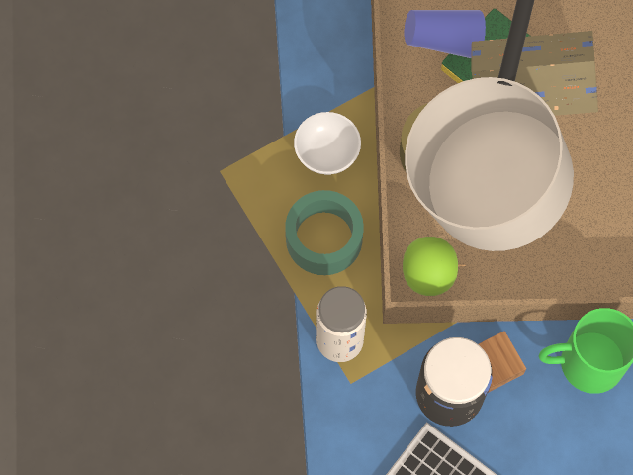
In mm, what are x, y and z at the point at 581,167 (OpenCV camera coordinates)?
(362, -95, 2241)

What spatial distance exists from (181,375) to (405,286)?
739mm

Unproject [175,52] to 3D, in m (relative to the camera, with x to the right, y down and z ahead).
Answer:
(-0.259, -0.339, 3.015)

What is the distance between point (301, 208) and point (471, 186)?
0.226 m

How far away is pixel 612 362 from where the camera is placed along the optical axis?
2150 mm

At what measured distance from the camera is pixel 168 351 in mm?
2827

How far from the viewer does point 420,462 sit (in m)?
2.095

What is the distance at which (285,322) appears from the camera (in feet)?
9.334

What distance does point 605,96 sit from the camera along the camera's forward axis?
7.470 ft

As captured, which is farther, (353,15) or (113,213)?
(113,213)

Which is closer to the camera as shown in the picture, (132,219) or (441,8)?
(441,8)

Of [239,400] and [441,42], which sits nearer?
[441,42]

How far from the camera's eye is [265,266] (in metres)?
2.878

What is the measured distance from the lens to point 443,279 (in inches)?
83.48

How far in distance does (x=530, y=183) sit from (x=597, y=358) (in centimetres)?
24.7

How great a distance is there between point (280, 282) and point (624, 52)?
0.827 meters

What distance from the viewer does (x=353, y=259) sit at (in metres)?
2.187

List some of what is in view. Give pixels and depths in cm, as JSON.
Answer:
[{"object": "pot", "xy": [492, 156], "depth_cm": 216.3}, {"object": "mug", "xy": [597, 347], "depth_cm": 215.6}]
